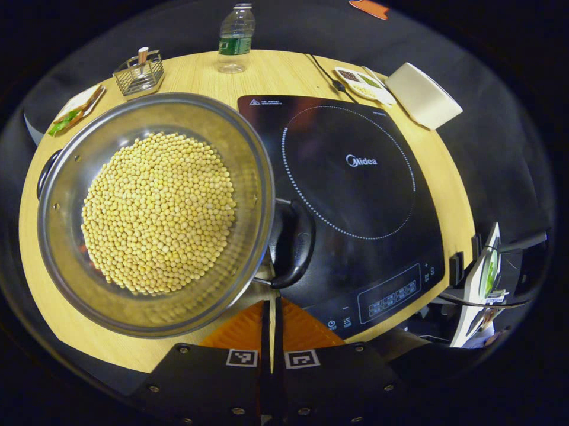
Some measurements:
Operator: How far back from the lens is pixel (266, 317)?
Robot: Estimated at 10.7 centimetres.
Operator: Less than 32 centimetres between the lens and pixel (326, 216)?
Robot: Yes
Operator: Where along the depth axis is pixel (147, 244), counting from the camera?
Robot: Roughly 14.7 centimetres from the viewpoint.
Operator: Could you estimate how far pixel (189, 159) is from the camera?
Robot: 17.5 centimetres.
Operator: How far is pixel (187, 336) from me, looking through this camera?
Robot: It's about 13.7 centimetres away.
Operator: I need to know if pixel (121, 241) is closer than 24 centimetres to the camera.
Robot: Yes
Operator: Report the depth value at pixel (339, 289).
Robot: Looks like 16.4 centimetres.
